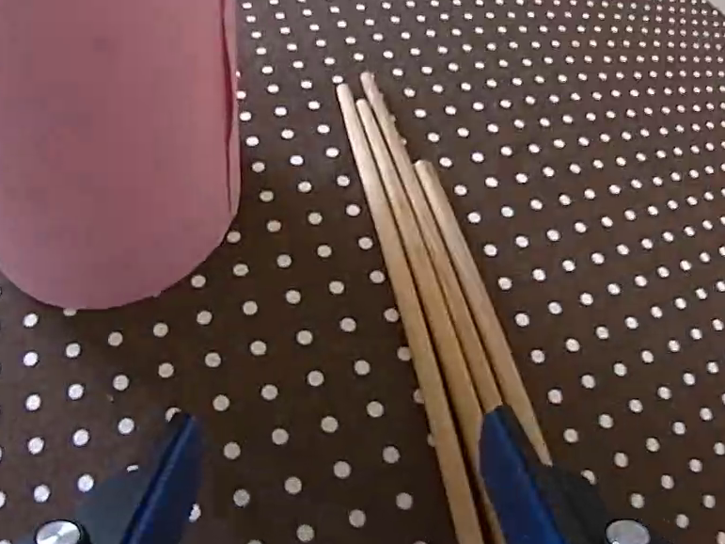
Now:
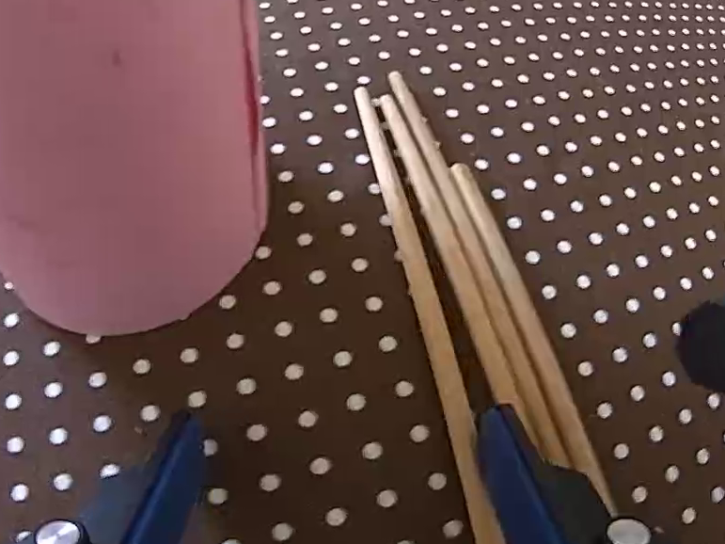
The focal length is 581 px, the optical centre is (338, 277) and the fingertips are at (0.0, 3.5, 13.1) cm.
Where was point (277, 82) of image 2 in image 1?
[255, 78]
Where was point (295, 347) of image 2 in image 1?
[262, 326]
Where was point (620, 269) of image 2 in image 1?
[575, 265]
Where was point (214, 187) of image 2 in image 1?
[191, 173]
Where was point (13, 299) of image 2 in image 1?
out of view
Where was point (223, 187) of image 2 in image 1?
[199, 174]
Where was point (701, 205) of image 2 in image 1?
[659, 208]
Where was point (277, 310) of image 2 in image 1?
[245, 291]
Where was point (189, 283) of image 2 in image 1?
[164, 261]
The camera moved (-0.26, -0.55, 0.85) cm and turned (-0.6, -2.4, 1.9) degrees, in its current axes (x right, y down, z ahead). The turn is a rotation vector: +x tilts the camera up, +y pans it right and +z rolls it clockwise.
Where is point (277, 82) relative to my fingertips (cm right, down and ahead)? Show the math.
Match in image 1: (255, 78)
Lens distortion: small
Corrected for the turn = (255, 78) rotated by (0.6, 2.4, -1.9) degrees = (273, 75)
Parallax in y = 75 − 82 = -7 px, too small to triangulate
Depth ≈ 18.7 cm
Right of the camera ≈ -2.0 cm
Down from the camera ≈ -6.6 cm
Offset = (right, down, depth) − fingertips = (-2.0, -6.6, 18.7) − (0.0, 3.5, 13.1) = (-2.0, -10.1, 5.6) cm
Between the fingers? no
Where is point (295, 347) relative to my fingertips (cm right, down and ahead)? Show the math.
Match in image 1: (262, 326)
Lens distortion: small
Corrected for the turn = (262, 326) rotated by (0.6, 2.4, -1.9) degrees = (288, 322)
Parallax in y = 322 − 347 = -25 px
Pixels from centre = 322 − 277 = 45 px
Depth = (focal length × move down − pixels from centre × move ahead) / parallax = (581 × (-0.55) − 45 × 0.85) / (-25) = (-319.55 − 38.25) / (-25) = -357.8 / (-25) = 14.3 cm
Right of the camera = (x − centre x) × depth / focal length = (295 − 338) × 14.3 / 581 = -1.1 cm
Down from the camera = (y − centre y) × depth / focal length = (347 − 277) × 14.3 / 581 = 1.7 cm
Offset = (right, down, depth) − fingertips = (-1.1, 1.7, 14.3) − (0.0, 3.5, 13.1) = (-1.1, -1.8, 1.2) cm
Between the fingers? no
